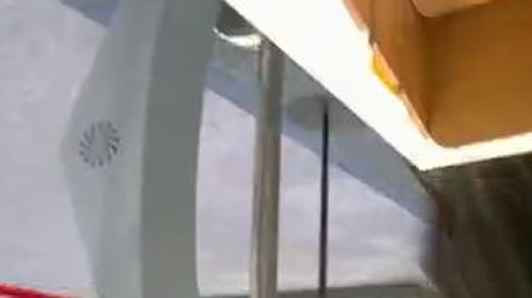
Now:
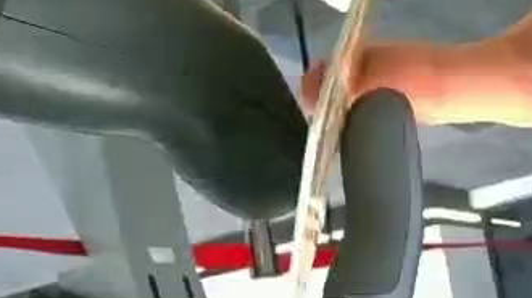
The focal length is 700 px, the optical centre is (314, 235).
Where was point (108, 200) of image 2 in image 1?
[136, 271]
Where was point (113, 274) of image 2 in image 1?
out of view
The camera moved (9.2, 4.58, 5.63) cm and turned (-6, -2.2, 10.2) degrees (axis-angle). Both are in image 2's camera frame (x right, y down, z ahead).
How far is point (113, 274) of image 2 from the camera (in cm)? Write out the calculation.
Match in image 1: out of view, so can't triangulate
Estimated depth: about 119.3 cm
